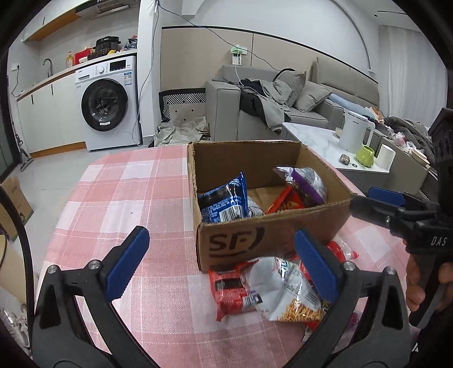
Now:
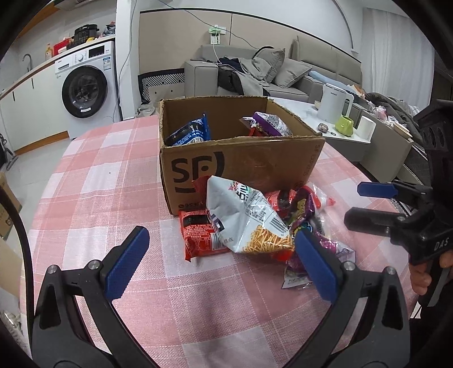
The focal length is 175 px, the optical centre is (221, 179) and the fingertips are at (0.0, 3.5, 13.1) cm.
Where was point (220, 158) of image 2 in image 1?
[260, 232]
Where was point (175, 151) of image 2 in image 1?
[215, 227]
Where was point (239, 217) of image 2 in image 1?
[278, 293]
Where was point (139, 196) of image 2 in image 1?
[165, 246]
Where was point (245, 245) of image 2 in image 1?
[279, 315]
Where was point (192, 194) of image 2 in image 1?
[225, 258]
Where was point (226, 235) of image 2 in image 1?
[263, 307]
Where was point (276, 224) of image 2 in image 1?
[310, 298]
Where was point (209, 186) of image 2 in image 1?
[255, 269]
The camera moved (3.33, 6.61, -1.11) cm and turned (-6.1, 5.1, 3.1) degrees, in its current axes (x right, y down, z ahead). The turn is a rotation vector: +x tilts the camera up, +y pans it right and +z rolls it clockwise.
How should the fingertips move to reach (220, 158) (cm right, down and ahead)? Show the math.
In image 1: (260, 232)
Lens distortion: small
Corrected for the turn = (260, 232) rotated by (6.1, -5.1, -3.1) degrees = (245, 210)
Disparity in y = 210 - 158 = 52 px
Pixels from centre = 210 - 179 = 31 px
Depth = (focal length * move down - pixels from centre * move ahead) / disparity = (175 * 6.61 - 31 * (-1.11)) / 52 = (1156.75 - (-34.41)) / 52 = 1191.16 / 52 = 22.9 cm
Right of the camera = (x - centre x) * depth / focal length = (220 - 221) * 22.9 / 175 = -0.1 cm
Down from the camera = (y - centre y) * depth / focal length = (158 - 179) * 22.9 / 175 = -2.7 cm
From the fingertips = (right, down, depth) - fingertips = (-0.1, -2.7, 22.9) - (0.0, 3.5, 13.1) = (-0.1, -6.2, 9.8) cm
Would closing now pinch that exact spot? no
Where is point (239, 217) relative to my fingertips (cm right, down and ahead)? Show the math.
In image 1: (278, 293)
Lens distortion: too large to triangulate
Depth: about 18.0 cm
Right of the camera = (x - centre x) * depth / focal length = (239 - 221) * 18.0 / 175 = 1.9 cm
Down from the camera = (y - centre y) * depth / focal length = (217 - 179) * 18.0 / 175 = 3.9 cm
From the fingertips = (right, down, depth) - fingertips = (1.9, 3.9, 18.0) - (0.0, 3.5, 13.1) = (1.9, 0.4, 4.9) cm
Would closing now pinch that exact spot? no
